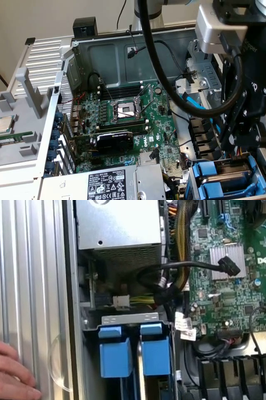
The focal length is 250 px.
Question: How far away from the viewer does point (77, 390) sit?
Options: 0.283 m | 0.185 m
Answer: 0.185 m

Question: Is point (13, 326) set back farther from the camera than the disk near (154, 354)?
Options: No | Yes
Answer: Yes

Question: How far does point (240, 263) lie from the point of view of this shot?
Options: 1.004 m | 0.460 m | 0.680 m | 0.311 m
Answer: 0.311 m

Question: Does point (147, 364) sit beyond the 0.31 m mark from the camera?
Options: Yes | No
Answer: No

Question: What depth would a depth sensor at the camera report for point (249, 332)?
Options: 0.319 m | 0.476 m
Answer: 0.319 m

